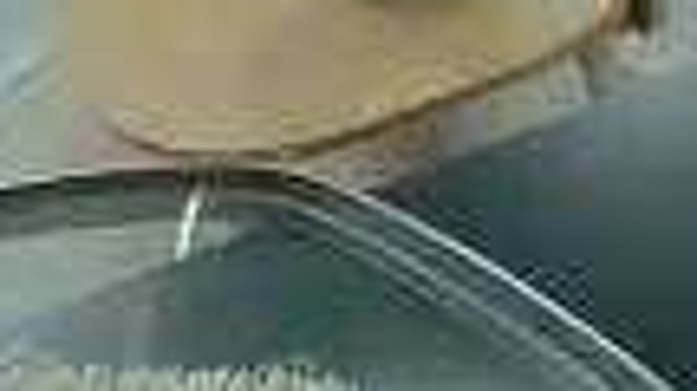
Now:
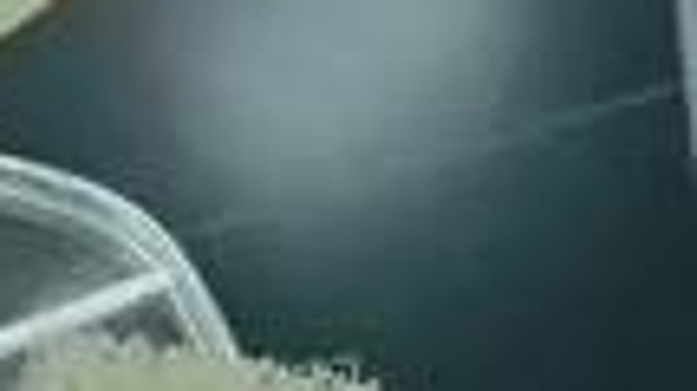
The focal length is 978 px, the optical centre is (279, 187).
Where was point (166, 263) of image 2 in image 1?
out of view
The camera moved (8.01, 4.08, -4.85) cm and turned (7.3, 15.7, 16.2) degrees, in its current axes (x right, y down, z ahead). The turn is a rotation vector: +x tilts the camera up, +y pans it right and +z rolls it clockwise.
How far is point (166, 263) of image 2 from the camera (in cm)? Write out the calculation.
Match in image 1: out of view, so can't triangulate
Depth ≈ 18.0 cm
